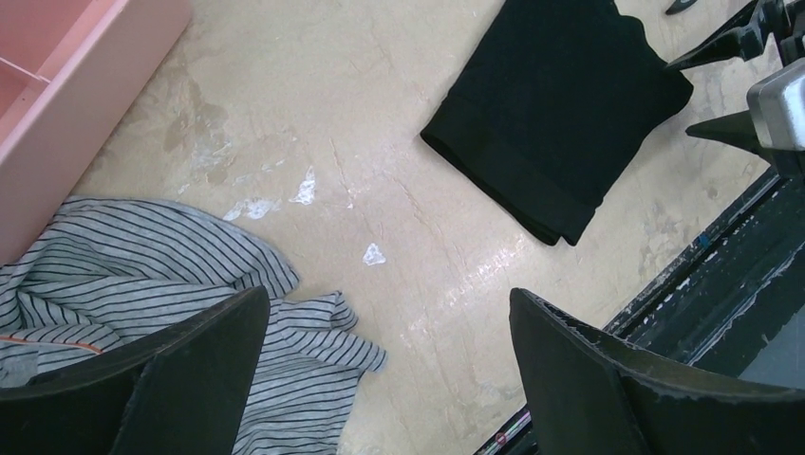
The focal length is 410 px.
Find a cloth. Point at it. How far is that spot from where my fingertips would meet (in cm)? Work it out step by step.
Where the fingertips would meet: pixel (387, 297), depth ≈ 14.8 cm
Cloth: pixel (563, 94), depth ≈ 36.3 cm
Ahead = object depth - fingertip depth = 36.3 - 14.8 = 21.5 cm
Right of the fingertips ≈ 14.6 cm
Down from the fingertips ≈ -14.5 cm
Total distance = √(ahead² + right² + down²) = √(21.5² + 14.6² + (-14.5)²) = 29.8 cm
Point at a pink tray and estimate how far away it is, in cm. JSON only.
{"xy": [84, 47], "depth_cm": 19.7}
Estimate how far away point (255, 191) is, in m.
0.297
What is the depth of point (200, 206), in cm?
28.7
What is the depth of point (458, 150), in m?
0.332
